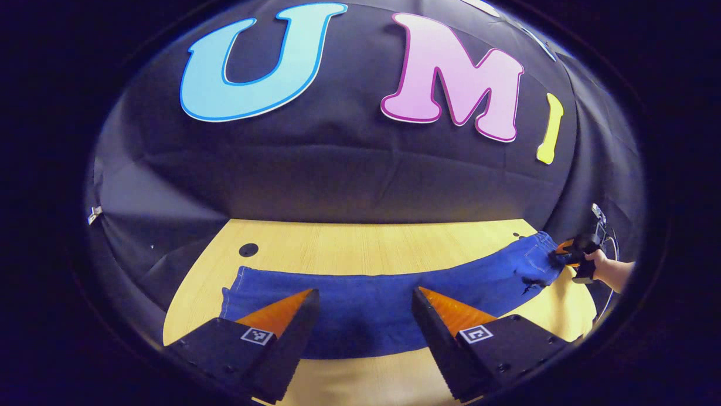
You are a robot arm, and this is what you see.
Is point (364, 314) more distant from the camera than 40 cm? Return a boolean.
False
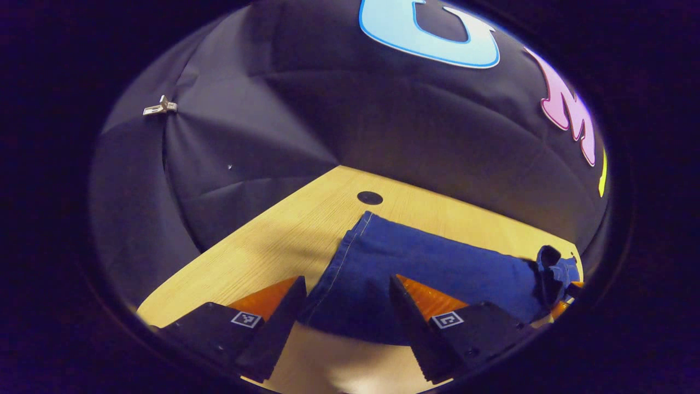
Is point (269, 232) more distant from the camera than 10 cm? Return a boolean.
True
